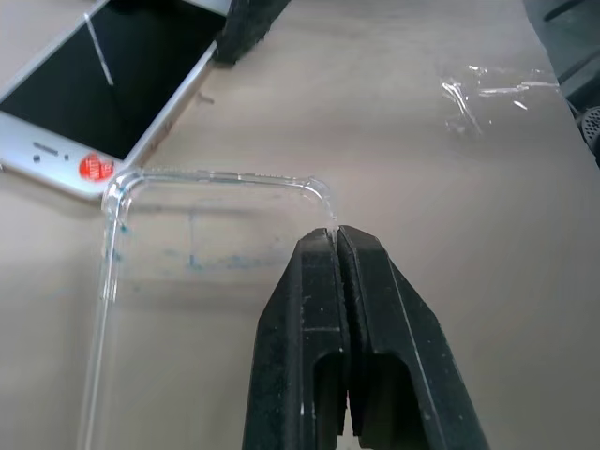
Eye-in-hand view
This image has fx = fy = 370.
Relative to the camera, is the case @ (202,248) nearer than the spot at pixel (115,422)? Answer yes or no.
no
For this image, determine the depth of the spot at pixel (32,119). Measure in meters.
Looks like 0.123 meters.
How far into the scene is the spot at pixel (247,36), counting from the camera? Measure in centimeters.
About 14.8 centimeters.
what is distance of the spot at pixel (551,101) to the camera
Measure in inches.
The depth is 6.9 inches.
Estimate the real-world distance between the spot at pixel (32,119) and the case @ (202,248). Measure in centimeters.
I'd say 7.4 centimeters.
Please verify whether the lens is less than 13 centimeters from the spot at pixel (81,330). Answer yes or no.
yes
